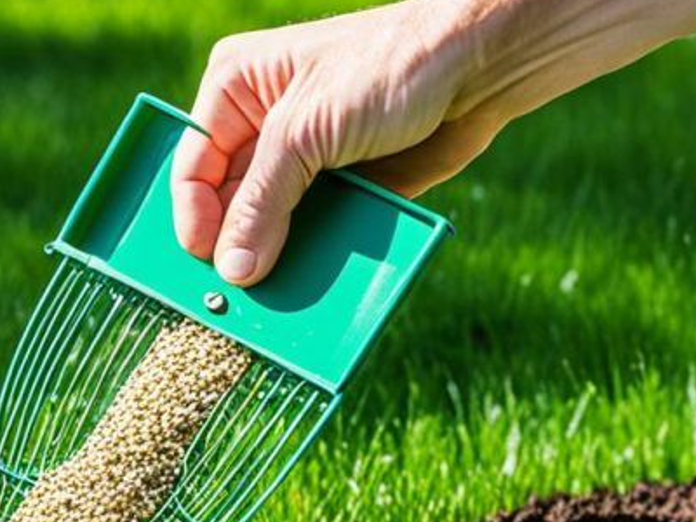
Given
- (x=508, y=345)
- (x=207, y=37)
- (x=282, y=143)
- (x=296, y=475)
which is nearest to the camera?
(x=282, y=143)

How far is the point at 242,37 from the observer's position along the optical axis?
3.08 m

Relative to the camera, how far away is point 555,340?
4.34 meters

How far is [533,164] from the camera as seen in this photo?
5370mm

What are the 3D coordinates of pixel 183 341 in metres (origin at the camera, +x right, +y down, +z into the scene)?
(-0.23, 0.11, 3.12)

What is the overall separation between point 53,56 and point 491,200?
1.65 meters

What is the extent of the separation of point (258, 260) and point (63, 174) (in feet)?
7.48

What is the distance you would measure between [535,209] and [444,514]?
1.51 metres

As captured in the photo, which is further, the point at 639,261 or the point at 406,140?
the point at 639,261

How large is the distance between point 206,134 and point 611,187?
2.33m

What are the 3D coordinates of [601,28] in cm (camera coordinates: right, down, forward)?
(33, -31, 297)

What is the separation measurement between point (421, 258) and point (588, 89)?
3045 millimetres

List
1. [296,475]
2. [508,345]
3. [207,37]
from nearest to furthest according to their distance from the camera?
[296,475]
[508,345]
[207,37]

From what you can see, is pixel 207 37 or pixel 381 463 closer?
pixel 381 463

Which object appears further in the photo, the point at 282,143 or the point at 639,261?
the point at 639,261

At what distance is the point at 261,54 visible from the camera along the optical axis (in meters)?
3.05

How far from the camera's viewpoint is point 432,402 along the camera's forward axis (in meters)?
4.15

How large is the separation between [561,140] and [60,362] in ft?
7.31

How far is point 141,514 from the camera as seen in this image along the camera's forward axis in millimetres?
3070

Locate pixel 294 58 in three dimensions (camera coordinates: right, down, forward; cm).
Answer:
(-7, -27, 302)

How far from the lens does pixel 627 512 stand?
361 centimetres

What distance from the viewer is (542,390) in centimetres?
414

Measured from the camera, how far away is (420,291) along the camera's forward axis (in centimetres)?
454
